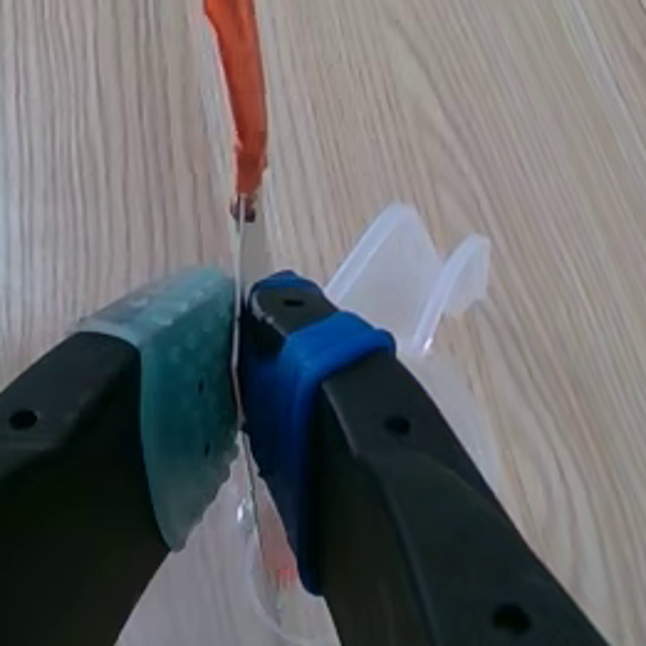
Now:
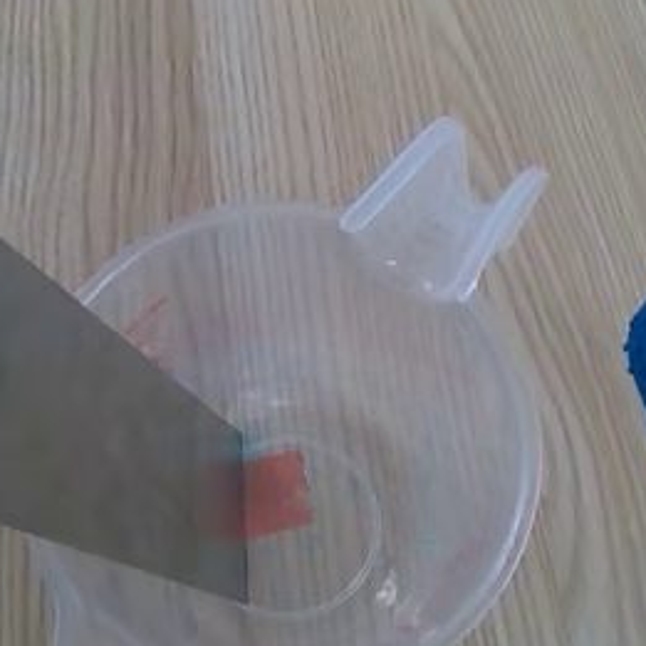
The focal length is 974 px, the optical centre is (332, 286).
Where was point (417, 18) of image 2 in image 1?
[402, 106]
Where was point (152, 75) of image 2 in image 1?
[176, 184]
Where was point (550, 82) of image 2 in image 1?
[526, 151]
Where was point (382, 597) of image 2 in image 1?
hidden
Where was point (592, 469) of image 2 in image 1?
[585, 497]
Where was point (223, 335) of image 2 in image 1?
hidden
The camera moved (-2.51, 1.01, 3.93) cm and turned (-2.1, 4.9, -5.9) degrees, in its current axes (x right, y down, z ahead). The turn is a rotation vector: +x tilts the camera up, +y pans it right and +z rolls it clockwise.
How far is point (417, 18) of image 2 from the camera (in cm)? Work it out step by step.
In image 1: (402, 106)
Lens distortion: small
Without the rotation = (402, 106) rotated by (2.1, -4.9, 5.9) degrees = (339, 73)
Parallax in x = 339 - 417 = -78 px
Pixels from centre = 339 - 332 = 7 px
Depth = (focal length × move right - pixels from centre × move ahead) / parallax = (974 × (-2.51) - 7 × 3.93) / (-78) = (-2444.74 - 27.51) / (-78) = -2472.25 / (-78) = 31.7 cm
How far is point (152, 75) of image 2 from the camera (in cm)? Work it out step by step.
In image 1: (176, 184)
Lens distortion: small
Without the rotation = (176, 184) rotated by (2.1, -4.9, 5.9) degrees = (102, 125)
Parallax in x = 102 - 152 = -50 px
Pixels from centre = 102 - 332 = -230 px
Depth = (focal length × move right - pixels from centre × move ahead) / parallax = (974 × (-2.51) - (-230) × 3.93) / (-50) = (-2444.74 - (-903.9)) / (-50) = -1540.84 / (-50) = 30.8 cm
